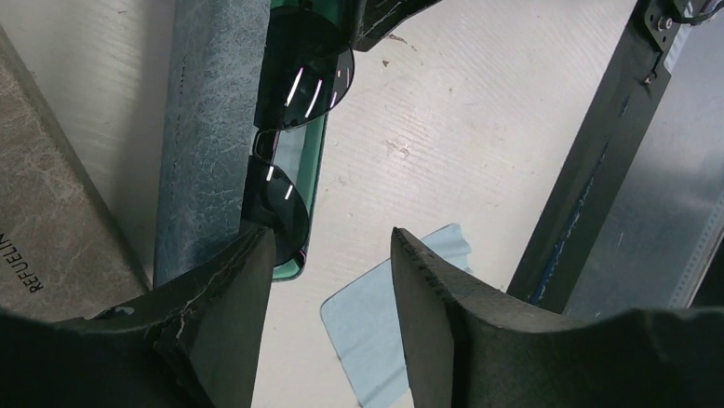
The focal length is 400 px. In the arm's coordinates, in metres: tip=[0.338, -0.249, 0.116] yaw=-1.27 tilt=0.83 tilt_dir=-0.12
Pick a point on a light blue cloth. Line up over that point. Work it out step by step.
Light blue cloth: pixel (360, 310)
Where the gripper would land: (275, 202)
Error right in the image ≈ 0.077 m
Error up in the image ≈ -0.096 m
Image right, in the arm's axes = (cos(yaw), sin(yaw)) = (cos(-1.27), sin(-1.27)) = (0.296, -0.955)
Image up, in the arm's axes = (-sin(yaw), cos(yaw)) = (0.955, 0.296)
Move = error right × image right + error up × image up = 0.077 × (0.296, -0.955) + (-0.096) × (0.955, 0.296) = (-0.069, -0.102) m
Goal = tip + move = (0.338, -0.249) + (-0.069, -0.102) = (0.269, -0.351) m
Length of the move = √((-0.069)² + (-0.102)²) = 0.123 m
Lined up to begin with (within 0.02 m)? 0.123 ≥ 0.02, so no
